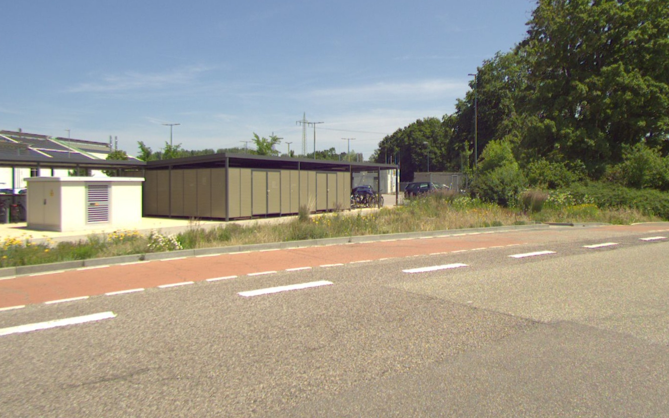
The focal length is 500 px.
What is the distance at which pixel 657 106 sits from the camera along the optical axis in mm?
25415

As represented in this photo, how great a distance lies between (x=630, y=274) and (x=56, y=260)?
32.8ft

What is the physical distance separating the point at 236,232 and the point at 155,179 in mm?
12189

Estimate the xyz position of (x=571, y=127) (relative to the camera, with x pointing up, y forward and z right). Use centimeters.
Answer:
(428, 2670, 1296)

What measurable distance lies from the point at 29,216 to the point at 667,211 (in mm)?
26871

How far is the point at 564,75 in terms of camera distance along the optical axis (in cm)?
2812

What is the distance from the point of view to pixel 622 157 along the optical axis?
2646 cm

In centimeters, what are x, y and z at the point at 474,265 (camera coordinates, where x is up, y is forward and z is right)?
(-98, 894, 252)

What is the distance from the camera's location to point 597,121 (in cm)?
2917

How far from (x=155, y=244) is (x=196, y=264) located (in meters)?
1.49

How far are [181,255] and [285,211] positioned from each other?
1454 cm

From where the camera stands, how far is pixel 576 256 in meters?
10.0

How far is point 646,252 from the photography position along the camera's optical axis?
10.7 metres

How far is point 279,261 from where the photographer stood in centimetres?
923

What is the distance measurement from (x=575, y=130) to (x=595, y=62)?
23.5 feet

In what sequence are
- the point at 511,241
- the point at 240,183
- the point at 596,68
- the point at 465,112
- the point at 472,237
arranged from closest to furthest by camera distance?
the point at 511,241 < the point at 472,237 < the point at 240,183 < the point at 596,68 < the point at 465,112

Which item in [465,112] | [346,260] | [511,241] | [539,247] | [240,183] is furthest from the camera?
[465,112]

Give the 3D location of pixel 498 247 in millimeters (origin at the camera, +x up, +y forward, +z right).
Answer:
(-860, 11501, 3798)

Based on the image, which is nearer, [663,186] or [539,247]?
[539,247]

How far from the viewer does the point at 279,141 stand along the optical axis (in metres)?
47.2

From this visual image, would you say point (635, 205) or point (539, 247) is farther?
point (635, 205)

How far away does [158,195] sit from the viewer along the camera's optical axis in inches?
950

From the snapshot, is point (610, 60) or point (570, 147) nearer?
point (570, 147)
